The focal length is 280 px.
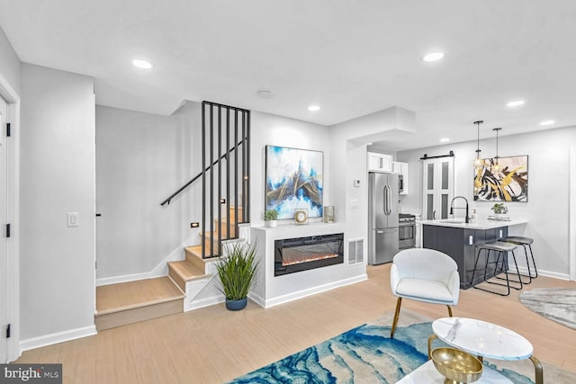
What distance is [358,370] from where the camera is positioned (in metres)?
2.14

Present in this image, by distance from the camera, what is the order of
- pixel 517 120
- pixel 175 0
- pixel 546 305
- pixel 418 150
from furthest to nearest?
pixel 418 150 > pixel 517 120 > pixel 546 305 > pixel 175 0

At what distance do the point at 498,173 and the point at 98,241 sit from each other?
6640 mm

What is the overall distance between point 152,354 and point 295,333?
128cm

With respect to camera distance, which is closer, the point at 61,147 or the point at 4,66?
the point at 4,66

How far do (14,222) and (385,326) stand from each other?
11.3 feet

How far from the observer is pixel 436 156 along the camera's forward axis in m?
6.26

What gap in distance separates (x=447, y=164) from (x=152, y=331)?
6.13 metres

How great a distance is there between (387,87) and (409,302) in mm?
2575

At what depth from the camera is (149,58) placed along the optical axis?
7.64 feet

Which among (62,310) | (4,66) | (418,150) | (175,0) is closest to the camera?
(175,0)

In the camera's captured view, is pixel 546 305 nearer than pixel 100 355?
No

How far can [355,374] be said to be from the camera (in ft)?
6.88

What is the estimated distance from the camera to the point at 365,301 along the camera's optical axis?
11.7 ft

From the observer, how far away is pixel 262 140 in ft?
12.7

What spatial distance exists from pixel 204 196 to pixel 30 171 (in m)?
1.61

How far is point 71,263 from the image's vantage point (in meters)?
2.57

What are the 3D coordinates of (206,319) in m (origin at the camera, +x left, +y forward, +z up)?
(0.88, 3.04, -1.38)

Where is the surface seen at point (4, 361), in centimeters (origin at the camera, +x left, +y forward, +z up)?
(216, 214, -129)

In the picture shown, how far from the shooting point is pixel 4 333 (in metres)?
2.13

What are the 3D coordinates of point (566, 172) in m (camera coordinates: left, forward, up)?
(-4.48, 4.52, 0.32)

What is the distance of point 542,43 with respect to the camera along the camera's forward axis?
2053 millimetres
